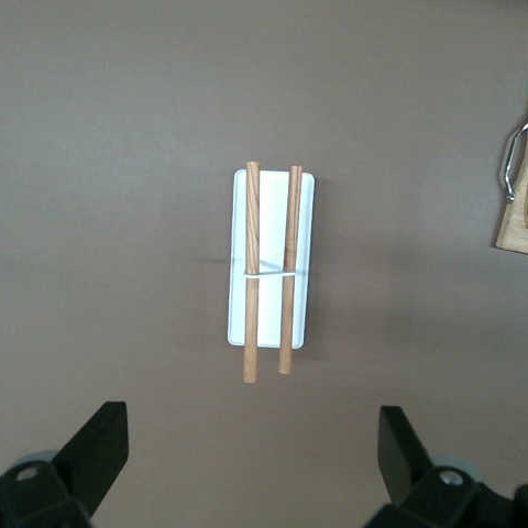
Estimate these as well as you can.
What is the up/down distance the TCP must travel in the tool frame to align with the white tray seen at (273, 180)?
(A) 143 millimeters down
(B) 143 millimeters up
Answer: B
Forward gap along the tool axis between gripper tips and the white tray seen at (273, 180)?
(A) 194 millimeters
(B) 418 millimeters
(C) 1948 millimeters
(D) 903 millimeters
Answer: B
